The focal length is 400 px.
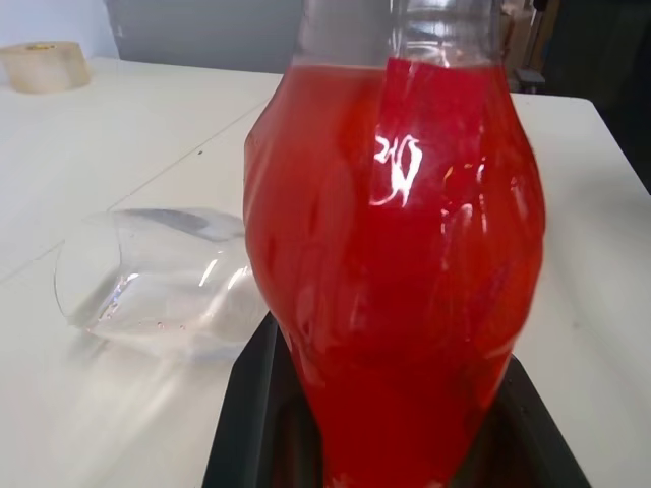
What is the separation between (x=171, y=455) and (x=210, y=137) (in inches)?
12.57

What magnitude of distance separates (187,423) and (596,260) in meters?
0.240

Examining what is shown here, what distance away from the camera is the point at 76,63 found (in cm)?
53.0

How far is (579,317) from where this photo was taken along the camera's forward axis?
0.205 metres

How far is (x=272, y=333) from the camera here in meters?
0.069

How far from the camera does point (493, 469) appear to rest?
62 millimetres

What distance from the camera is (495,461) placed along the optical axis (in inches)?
2.43

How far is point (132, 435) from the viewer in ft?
0.534

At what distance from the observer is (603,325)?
0.201 meters

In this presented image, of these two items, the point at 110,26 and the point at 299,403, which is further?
the point at 110,26

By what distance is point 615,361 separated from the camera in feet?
0.606

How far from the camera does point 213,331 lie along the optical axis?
7.75 inches

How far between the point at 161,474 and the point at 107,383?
54mm

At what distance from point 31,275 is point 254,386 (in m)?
0.243

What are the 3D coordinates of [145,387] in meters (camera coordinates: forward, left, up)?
(0.180, 0.081, -0.065)

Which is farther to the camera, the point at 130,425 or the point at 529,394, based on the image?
the point at 130,425

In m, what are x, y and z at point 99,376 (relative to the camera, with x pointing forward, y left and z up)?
(0.185, 0.105, -0.061)

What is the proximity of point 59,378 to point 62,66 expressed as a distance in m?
0.498

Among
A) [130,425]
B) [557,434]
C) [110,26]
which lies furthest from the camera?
[110,26]

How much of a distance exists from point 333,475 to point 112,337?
0.557ft

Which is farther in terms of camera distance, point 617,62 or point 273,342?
point 617,62

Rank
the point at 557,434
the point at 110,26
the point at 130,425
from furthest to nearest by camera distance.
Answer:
1. the point at 110,26
2. the point at 130,425
3. the point at 557,434

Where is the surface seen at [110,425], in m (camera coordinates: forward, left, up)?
(0.166, 0.090, -0.076)
